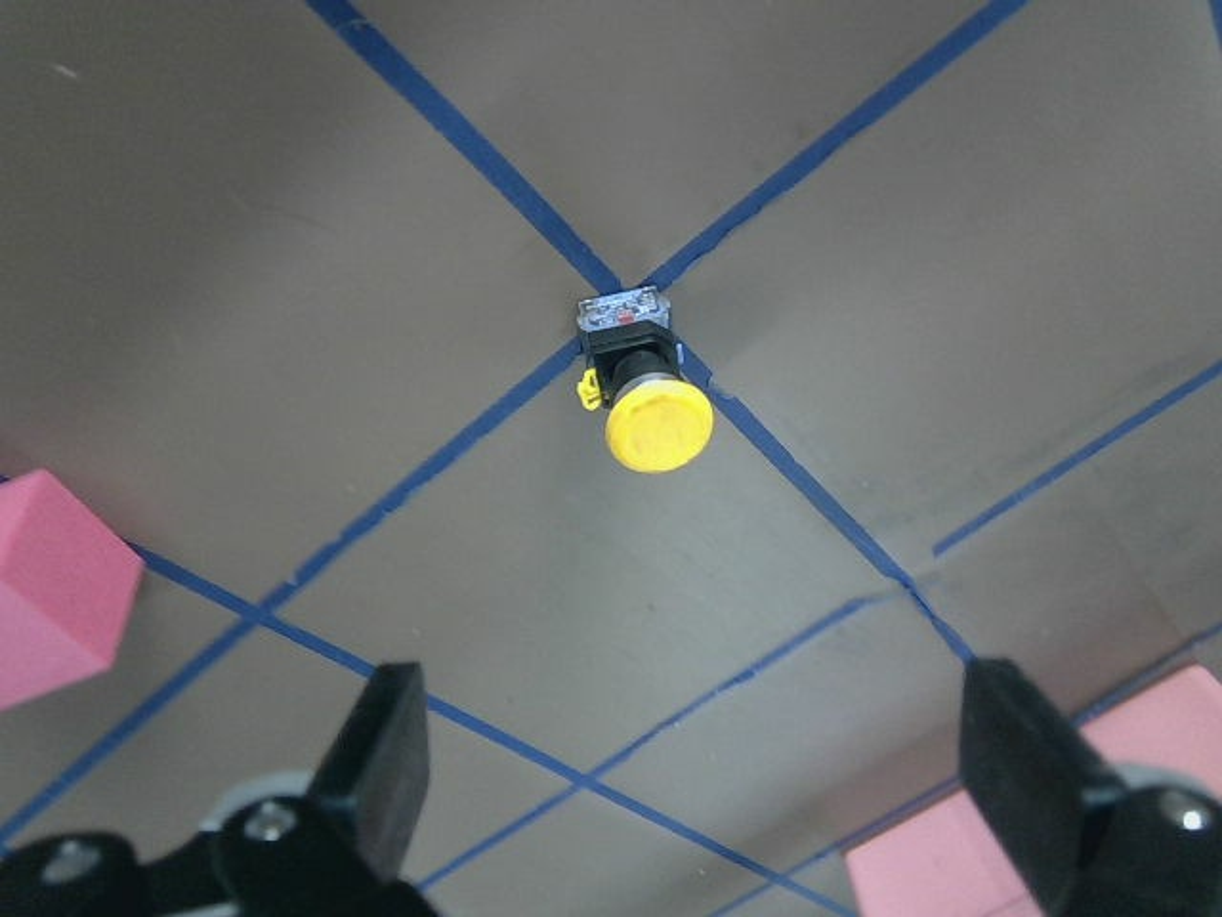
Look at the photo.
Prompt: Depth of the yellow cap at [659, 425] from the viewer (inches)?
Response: Roughly 11.9 inches

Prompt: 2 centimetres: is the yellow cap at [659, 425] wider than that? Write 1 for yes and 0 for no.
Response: 1

